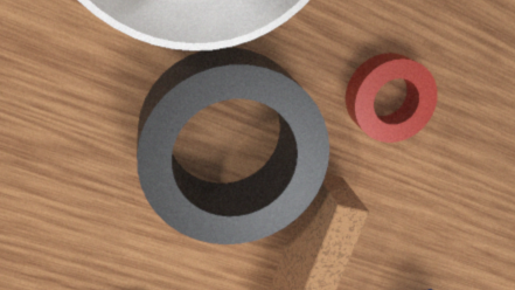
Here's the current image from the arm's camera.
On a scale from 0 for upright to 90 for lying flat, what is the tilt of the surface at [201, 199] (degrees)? 0
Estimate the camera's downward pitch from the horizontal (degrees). 65
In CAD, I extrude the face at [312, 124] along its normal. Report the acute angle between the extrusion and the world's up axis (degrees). 0
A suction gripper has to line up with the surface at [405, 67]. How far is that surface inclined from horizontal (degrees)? 1
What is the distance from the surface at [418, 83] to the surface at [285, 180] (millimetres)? 110
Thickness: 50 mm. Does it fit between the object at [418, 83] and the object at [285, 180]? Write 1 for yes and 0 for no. 0
